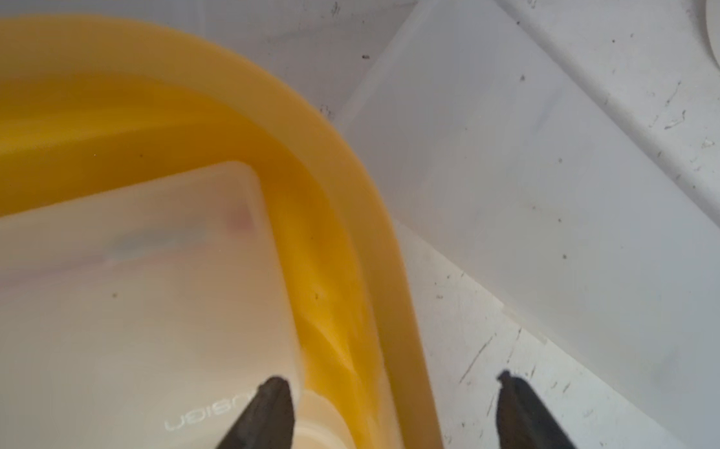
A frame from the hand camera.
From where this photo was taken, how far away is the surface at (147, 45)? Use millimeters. It's about 69 mm away.
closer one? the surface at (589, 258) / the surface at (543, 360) The closer one is the surface at (589, 258).
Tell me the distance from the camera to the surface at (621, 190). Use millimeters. It's 139 mm away.
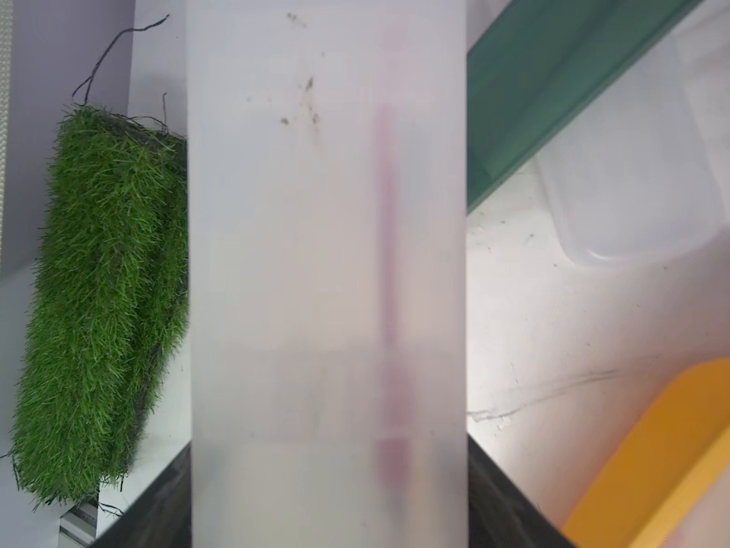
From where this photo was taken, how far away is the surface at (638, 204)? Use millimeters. It's about 208 mm away.
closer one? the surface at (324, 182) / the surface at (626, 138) The closer one is the surface at (324, 182).
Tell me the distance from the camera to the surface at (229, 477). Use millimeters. It's 61 mm away.
